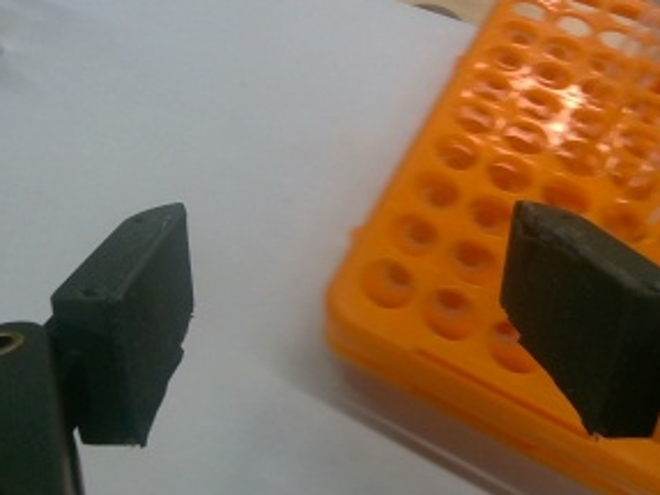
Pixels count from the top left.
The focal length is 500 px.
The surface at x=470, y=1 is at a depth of 38 cm.
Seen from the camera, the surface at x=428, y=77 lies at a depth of 30 cm.
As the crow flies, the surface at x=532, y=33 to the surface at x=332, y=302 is 18 cm.
